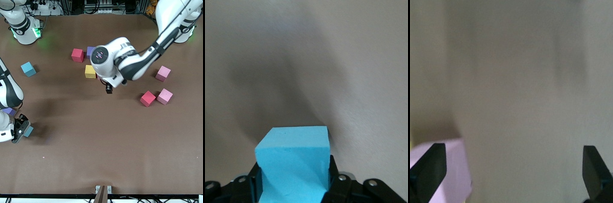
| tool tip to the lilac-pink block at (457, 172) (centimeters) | 12.9 |
